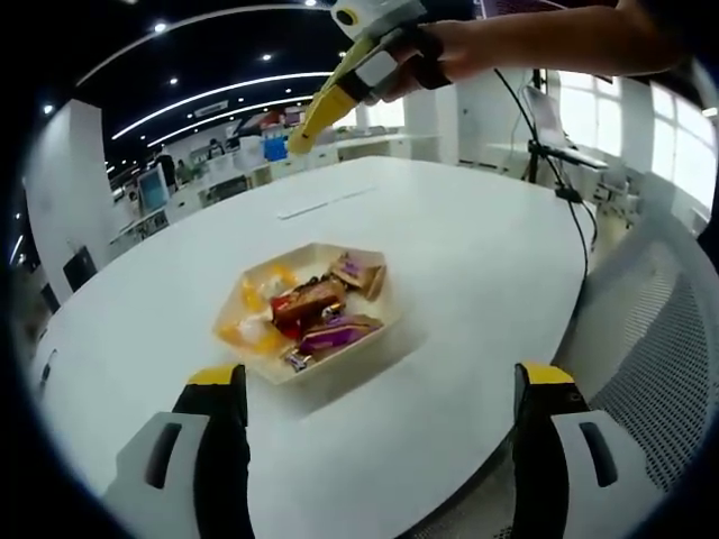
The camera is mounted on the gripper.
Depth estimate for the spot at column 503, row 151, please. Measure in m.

1.86

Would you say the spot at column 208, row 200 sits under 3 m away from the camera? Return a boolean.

True

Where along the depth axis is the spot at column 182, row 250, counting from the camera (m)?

0.48

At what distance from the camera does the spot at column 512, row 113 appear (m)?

3.09

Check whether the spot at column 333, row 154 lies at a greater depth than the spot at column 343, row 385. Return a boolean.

True

